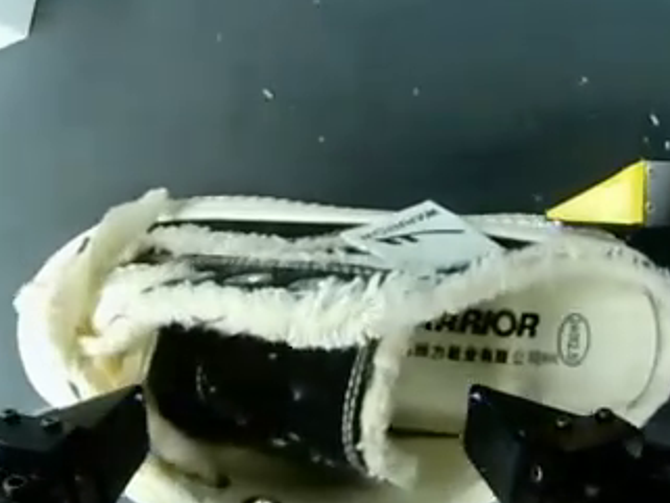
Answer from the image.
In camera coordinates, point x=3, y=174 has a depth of 212 millimetres.
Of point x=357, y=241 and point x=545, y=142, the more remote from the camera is point x=545, y=142.
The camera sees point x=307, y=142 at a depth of 177 millimetres.
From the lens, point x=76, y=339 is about 111 millimetres away.
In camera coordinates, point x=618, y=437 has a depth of 67 millimetres.
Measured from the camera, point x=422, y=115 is 168 millimetres away.
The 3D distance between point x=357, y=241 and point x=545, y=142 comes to 95 millimetres.
